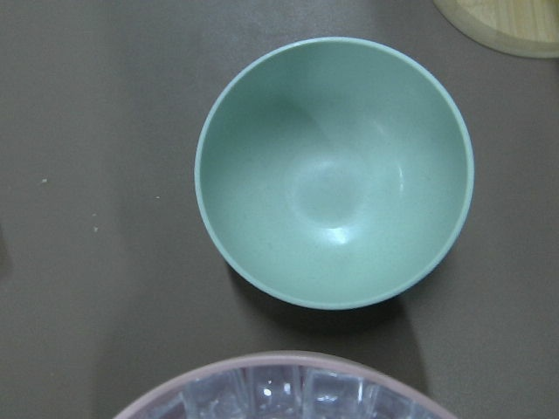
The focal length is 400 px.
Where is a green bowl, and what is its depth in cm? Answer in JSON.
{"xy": [332, 170], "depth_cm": 24.9}
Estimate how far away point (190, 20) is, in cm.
27.4
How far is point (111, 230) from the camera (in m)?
0.26
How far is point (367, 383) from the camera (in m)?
0.16
